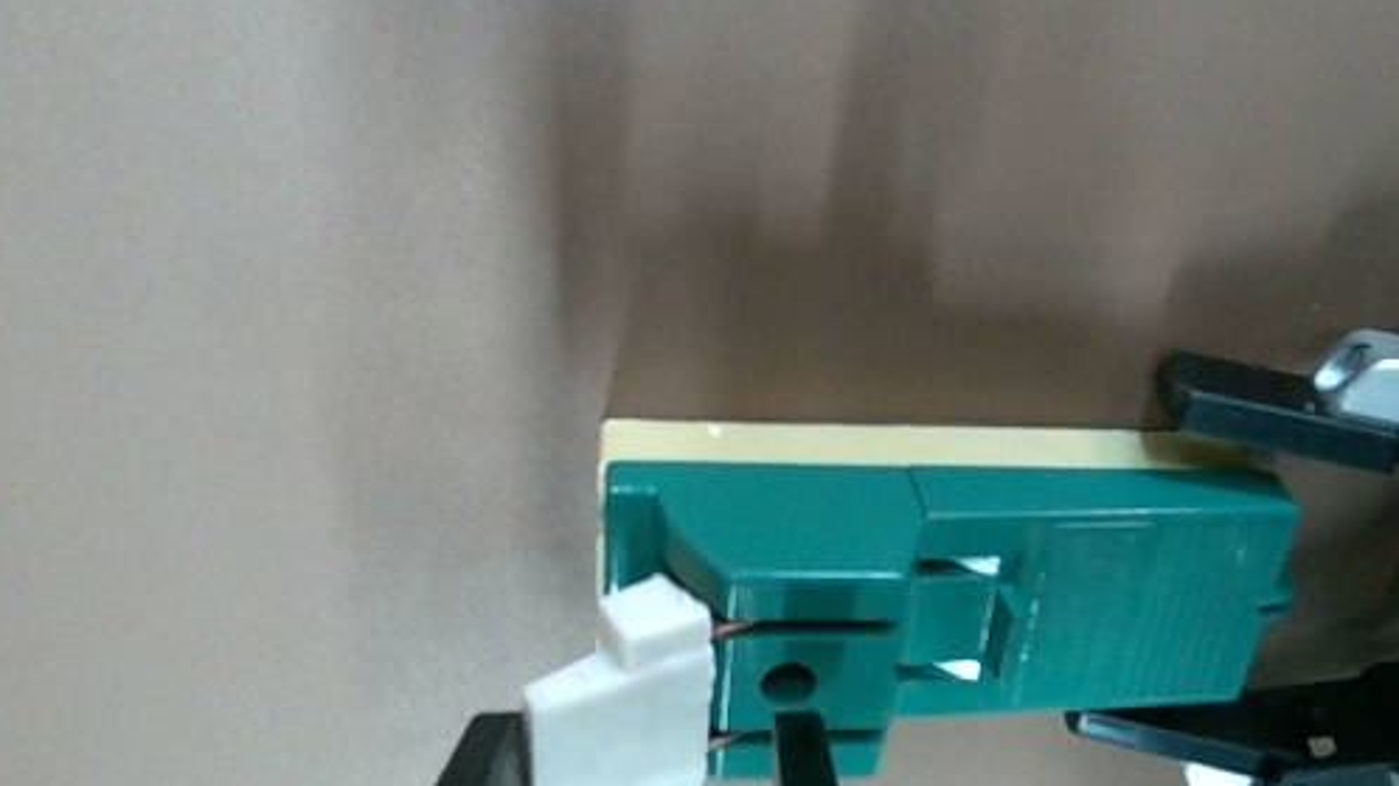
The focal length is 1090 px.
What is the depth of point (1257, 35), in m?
0.176
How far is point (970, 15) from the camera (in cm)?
17.1
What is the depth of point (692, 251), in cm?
18.5
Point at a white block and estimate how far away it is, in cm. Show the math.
Position in the image: (622, 717)
Edges: (526, 697), (709, 697)
Span in the image = 709 - 526 = 183 px
True span: about 2.6 cm
Distance from the camera = focal length * true span / span in the image = 1090 * 2.6 / 183 = 15.5 cm
